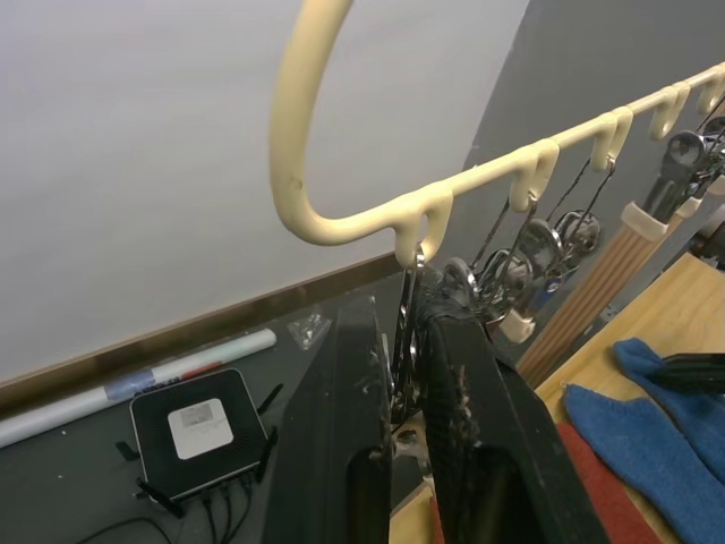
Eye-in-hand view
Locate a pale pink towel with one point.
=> Not in this picture
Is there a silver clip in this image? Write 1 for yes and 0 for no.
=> 1
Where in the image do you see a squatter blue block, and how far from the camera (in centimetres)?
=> Not found
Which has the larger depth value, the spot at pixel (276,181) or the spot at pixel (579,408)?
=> The spot at pixel (579,408)
